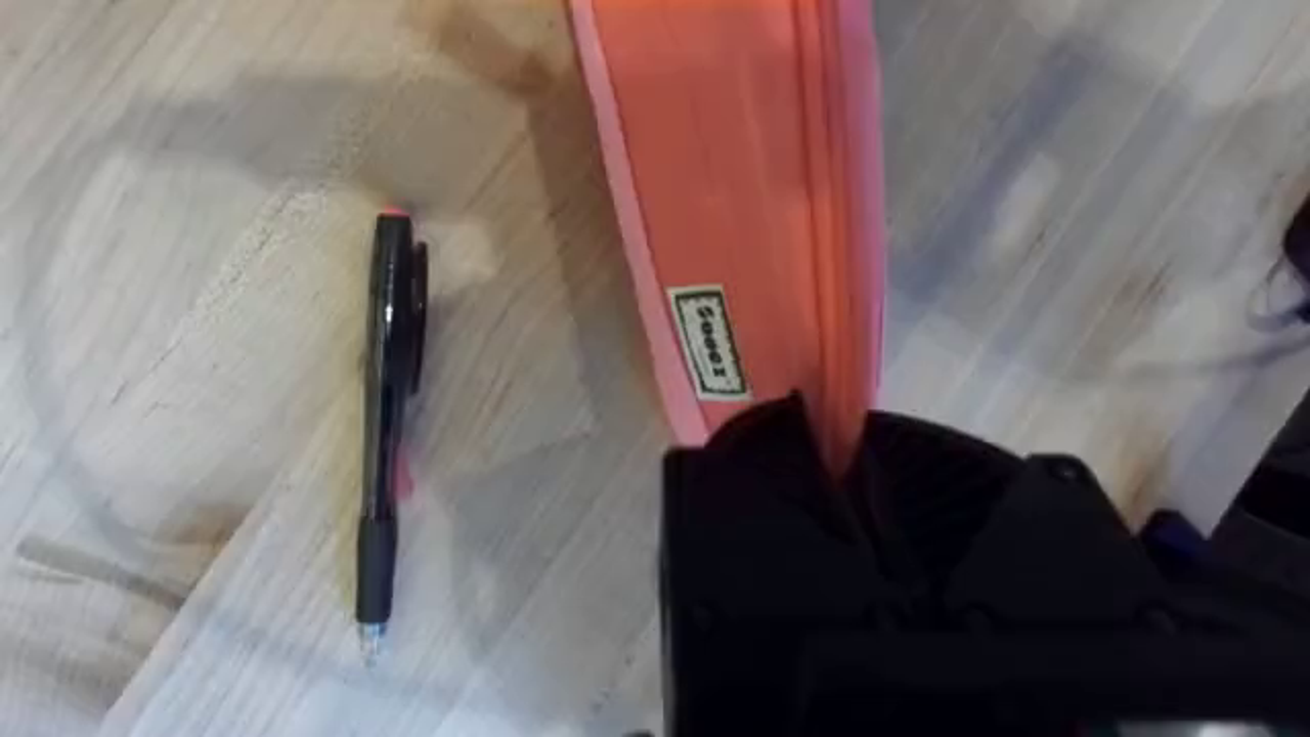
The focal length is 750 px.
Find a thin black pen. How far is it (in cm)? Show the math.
Location: (387, 441)
Edge pixels: (381, 636), (402, 212)
Apparent size = √((402 - 381)² + (636 - 212)²) = 425 px
Real size ≈ 13.5 cm
Distance from the camera = focal length · real size / apparent size = 750 · 13.5 / 425 = 23.8 cm
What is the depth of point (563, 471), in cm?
25.6
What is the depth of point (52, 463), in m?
0.212
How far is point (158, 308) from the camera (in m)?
0.214
